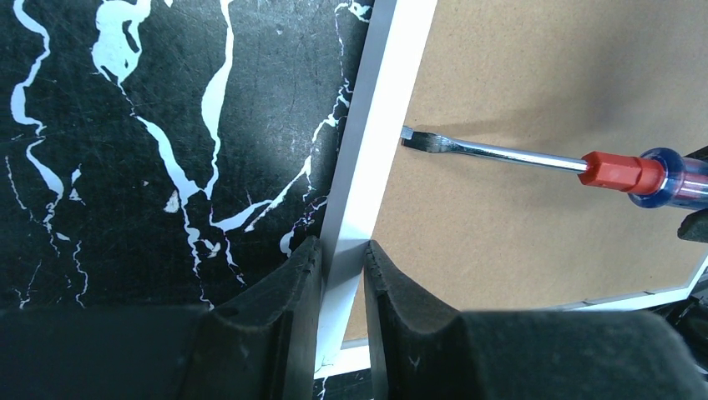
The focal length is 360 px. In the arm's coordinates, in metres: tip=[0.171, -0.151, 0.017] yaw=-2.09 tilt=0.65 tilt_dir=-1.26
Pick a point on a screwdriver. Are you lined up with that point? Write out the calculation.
Screwdriver: at (662, 178)
Going straight down, the gripper lands at: (341, 246)
Offset right in the picture ≈ 0.106 m
Offset up in the picture ≈ 0.032 m
Picture right, in the arm's axes = (cos(yaw), sin(yaw)) = (cos(-2.09), sin(-2.09)) = (-0.496, -0.868)
Picture up, in the arm's axes = (-sin(yaw), cos(yaw)) = (0.868, -0.496)
Move = offset right × picture right + offset up × picture up = 0.106 × (-0.496, -0.868) + 0.032 × (0.868, -0.496) = (-0.025, -0.108) m
Target = tip + move = (0.171, -0.151) + (-0.025, -0.108) = (0.146, -0.259) m
Distance to move = √((-0.025)² + (-0.108)²) = 0.111 m
Lined up (within 0.02 m)? 0.111 ≥ 0.02, so no
